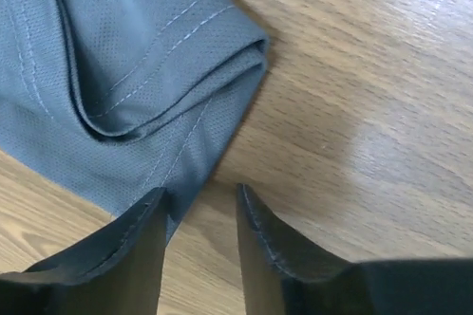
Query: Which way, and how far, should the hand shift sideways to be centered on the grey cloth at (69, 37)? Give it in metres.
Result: left: 0.045
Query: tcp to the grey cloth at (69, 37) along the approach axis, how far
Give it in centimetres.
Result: 3.1
